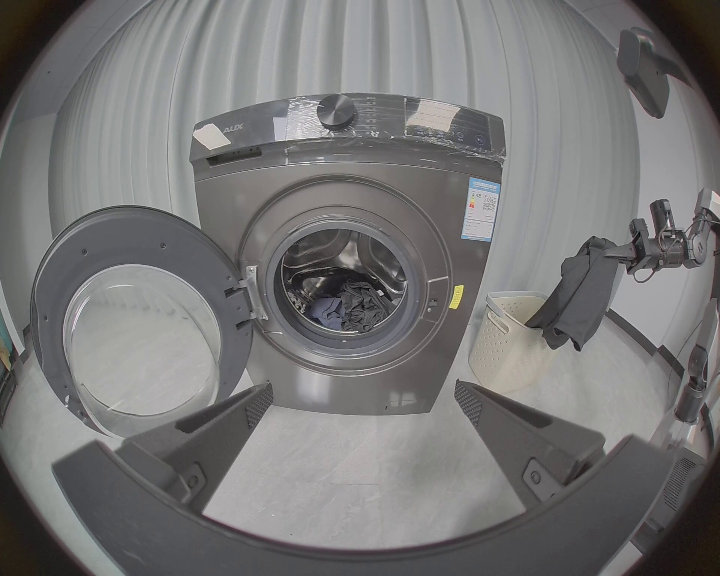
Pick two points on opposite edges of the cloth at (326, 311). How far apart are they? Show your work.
True size ≈ 12.2 cm
Endpoints: (307, 307), (345, 315)
Size in the image = √((345 − 307)² + (315 − 307)²) = 39 px
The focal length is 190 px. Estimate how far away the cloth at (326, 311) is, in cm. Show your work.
Distance from the camera = focal length × true size ÷ size in the image = 190 × 12.2 ÷ 39 = 59.4 cm
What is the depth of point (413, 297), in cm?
38.5
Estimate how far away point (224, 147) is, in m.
0.250
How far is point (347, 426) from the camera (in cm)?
55.6
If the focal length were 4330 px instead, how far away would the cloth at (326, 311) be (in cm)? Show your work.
Distance from the camera = focal length × true size ÷ size in the image = 4330 × 12.2 ÷ 39 = 1354.5 cm
